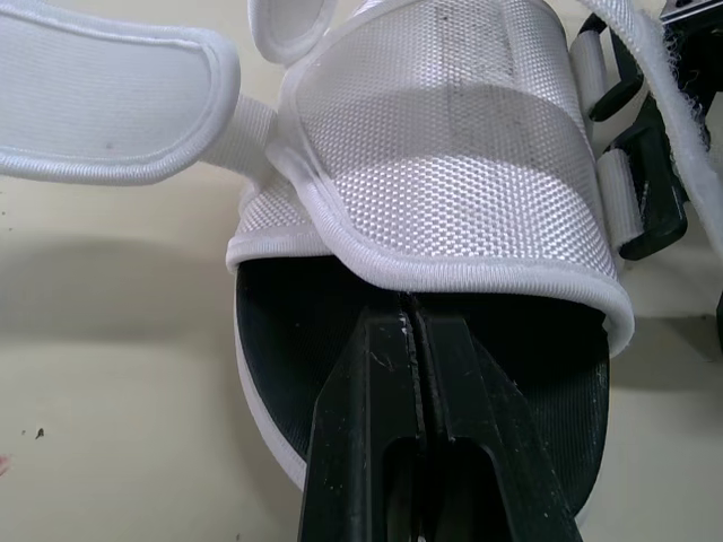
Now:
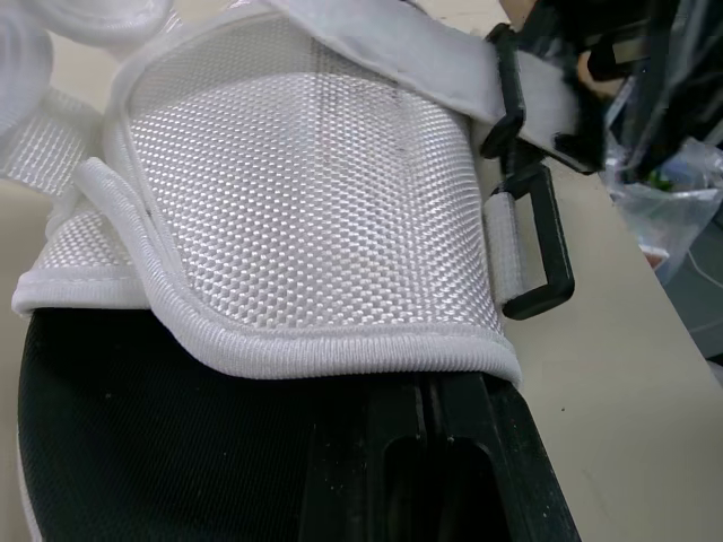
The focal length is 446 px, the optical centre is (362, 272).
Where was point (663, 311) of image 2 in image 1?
out of view
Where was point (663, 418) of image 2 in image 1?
out of view
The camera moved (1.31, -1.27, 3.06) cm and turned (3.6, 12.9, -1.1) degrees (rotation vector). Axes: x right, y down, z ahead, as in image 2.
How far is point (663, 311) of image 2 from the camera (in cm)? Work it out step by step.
Match in image 1: out of view, so can't triangulate
Estimated depth ≈ 14.3 cm
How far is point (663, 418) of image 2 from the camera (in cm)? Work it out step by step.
Match in image 1: out of view, so can't triangulate
Estimated depth ≈ 11.8 cm
